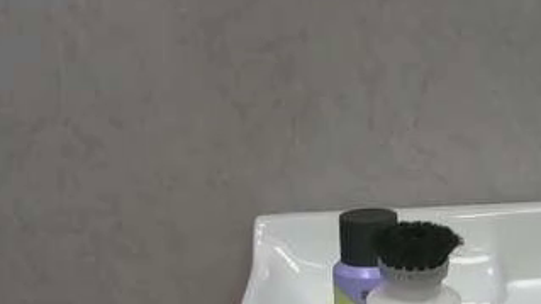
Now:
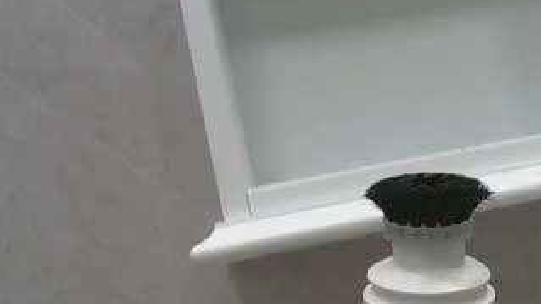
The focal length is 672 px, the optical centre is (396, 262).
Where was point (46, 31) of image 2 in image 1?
out of view
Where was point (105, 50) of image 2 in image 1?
out of view
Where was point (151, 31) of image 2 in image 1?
out of view
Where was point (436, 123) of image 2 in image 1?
out of view
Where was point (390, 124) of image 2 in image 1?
out of view
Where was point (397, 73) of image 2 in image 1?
out of view
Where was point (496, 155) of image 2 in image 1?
out of view
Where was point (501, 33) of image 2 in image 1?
out of view
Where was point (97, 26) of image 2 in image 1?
out of view
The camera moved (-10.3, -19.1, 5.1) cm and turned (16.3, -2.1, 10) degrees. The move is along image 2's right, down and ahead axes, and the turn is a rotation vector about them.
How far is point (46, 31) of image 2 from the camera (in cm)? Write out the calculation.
Match in image 1: out of view, so can't triangulate
Estimated depth ≈ 50.5 cm
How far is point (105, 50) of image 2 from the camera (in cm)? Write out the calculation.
Match in image 1: out of view, so can't triangulate
Estimated depth ≈ 50.8 cm
